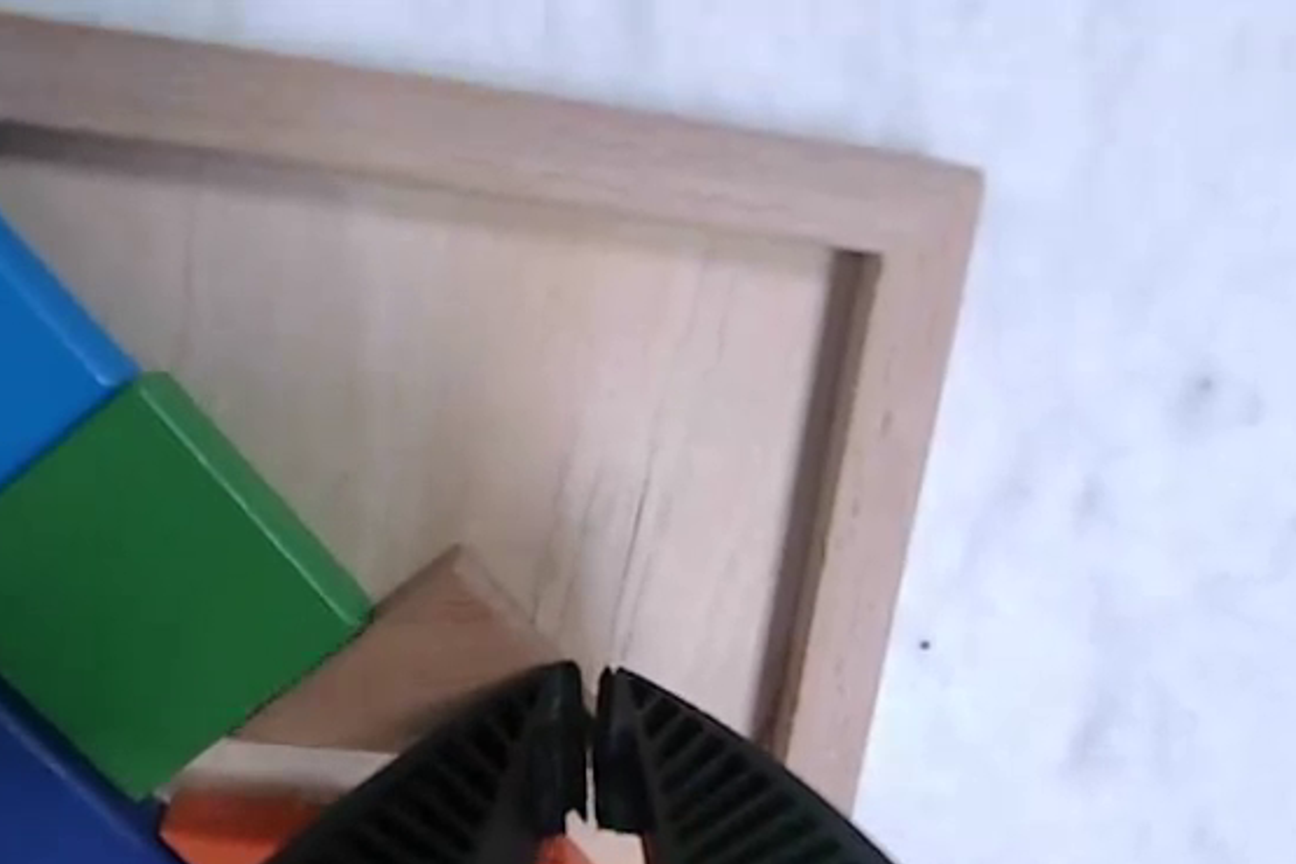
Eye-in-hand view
In this image, is the green square @ (134, 582) narrower than 2 inches? Write 1 for yes and 0 for no.
1

What's the camera's distance to the wooden tray @ (622, 353)? I need it in inches.
4.6

Along the viewing direction, how far away is the green square @ (134, 582)? I need it in inches.
4.4

I'd like to know the distance between the wooden tray @ (622, 353) and the green square @ (134, 582). I need it in inches.
2.3

